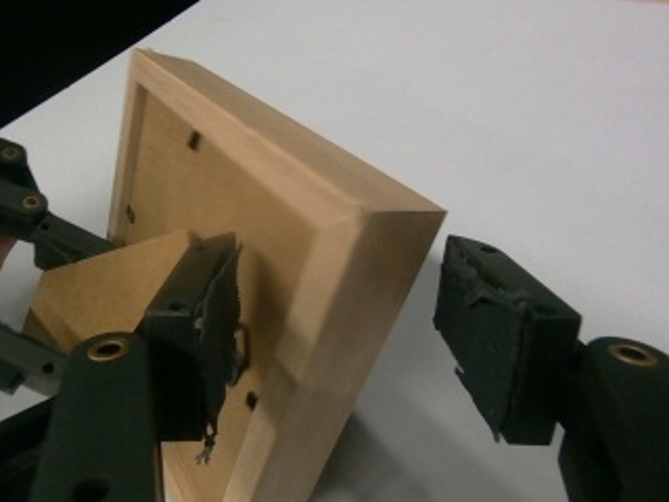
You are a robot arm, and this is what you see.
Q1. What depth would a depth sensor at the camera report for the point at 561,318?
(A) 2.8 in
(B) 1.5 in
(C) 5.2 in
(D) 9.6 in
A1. (A)

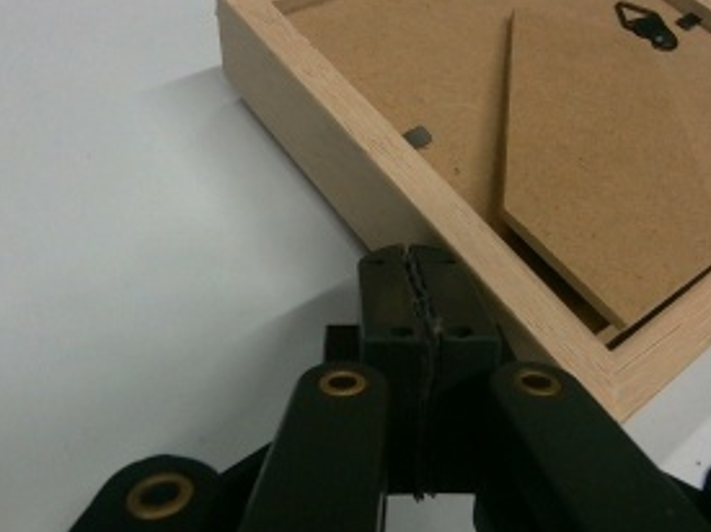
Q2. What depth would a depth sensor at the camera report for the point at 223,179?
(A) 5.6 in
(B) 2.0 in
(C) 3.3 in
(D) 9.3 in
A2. (A)

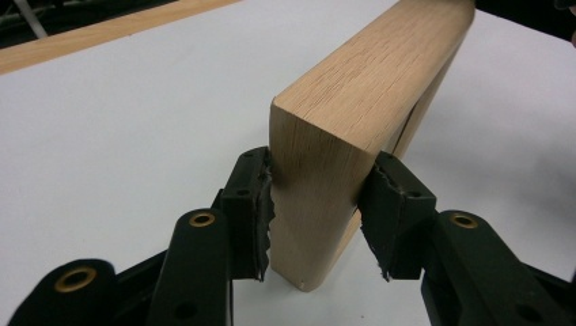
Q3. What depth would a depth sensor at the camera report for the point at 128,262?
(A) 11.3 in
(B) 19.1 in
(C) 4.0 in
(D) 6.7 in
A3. (D)

